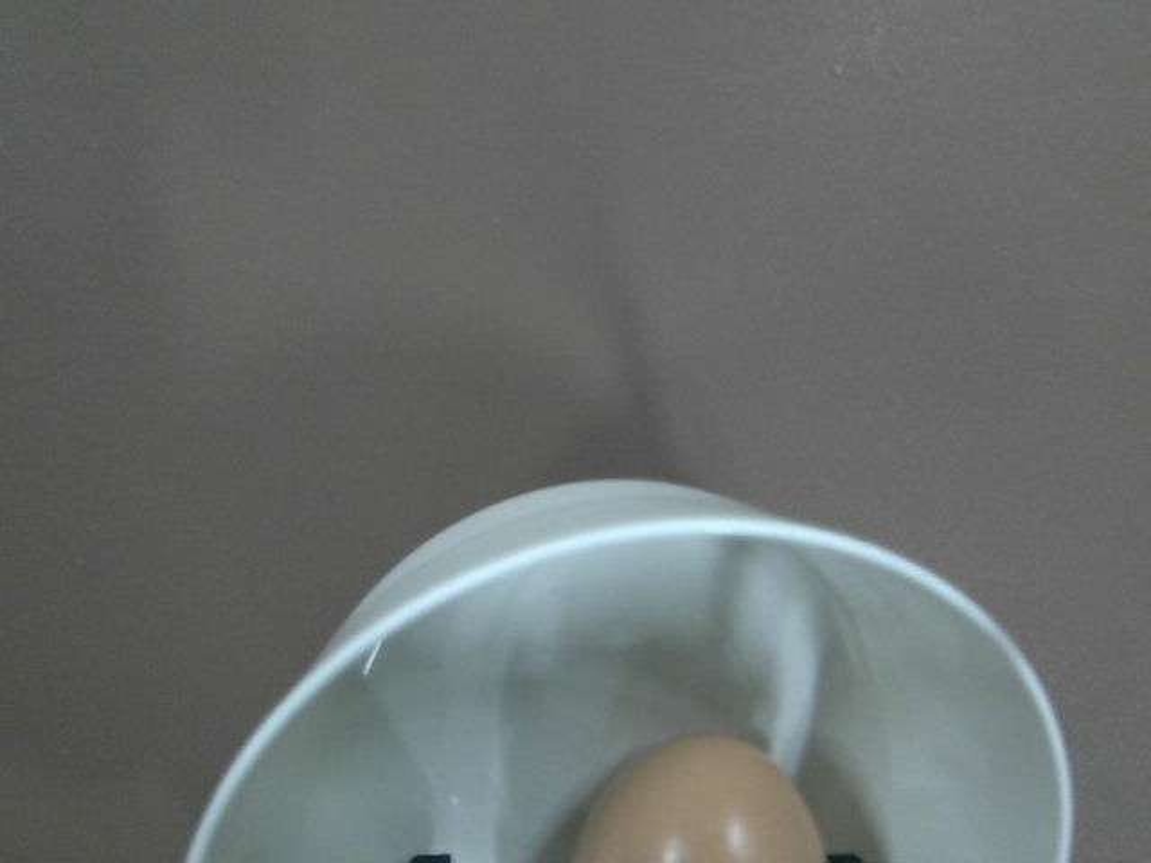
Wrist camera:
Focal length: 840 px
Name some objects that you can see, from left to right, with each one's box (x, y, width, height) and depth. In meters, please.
white cup: [187, 480, 885, 383], 0.169 m
brown egg: [574, 735, 251, 128], 0.140 m

